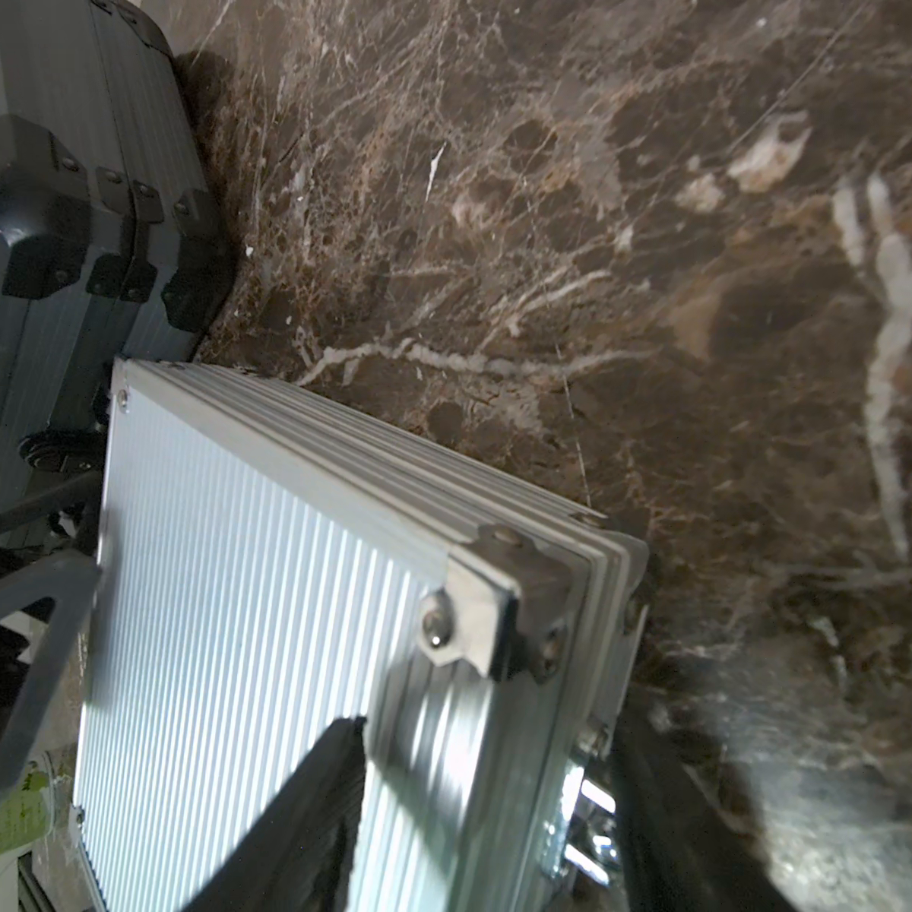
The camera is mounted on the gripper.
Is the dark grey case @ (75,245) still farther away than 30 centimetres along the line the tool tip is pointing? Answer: No
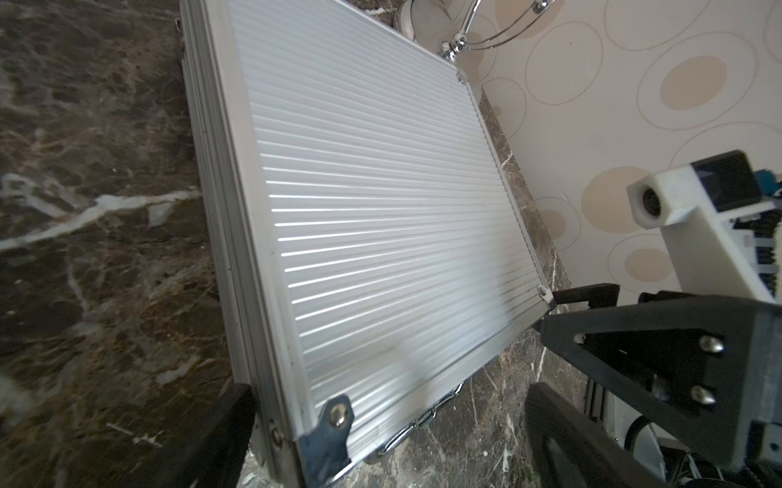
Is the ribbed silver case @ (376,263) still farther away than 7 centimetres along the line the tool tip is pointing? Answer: No
